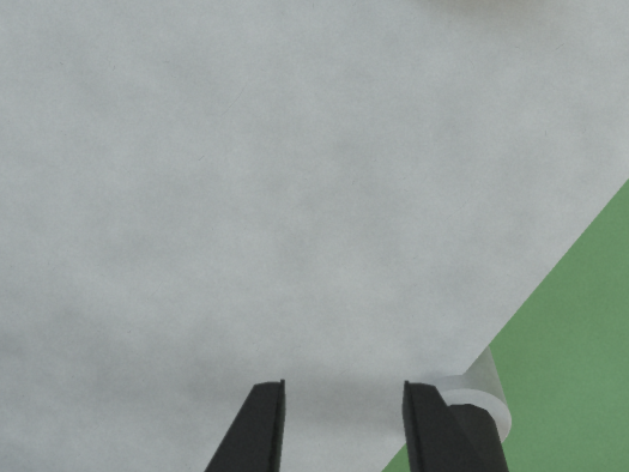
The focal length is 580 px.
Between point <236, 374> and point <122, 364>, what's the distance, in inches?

3.9 inches

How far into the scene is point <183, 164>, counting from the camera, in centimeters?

40.9 centimeters

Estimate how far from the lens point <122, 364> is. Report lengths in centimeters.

50.5 centimeters

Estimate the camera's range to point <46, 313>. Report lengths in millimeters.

481 millimeters

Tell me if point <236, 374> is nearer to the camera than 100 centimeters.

yes

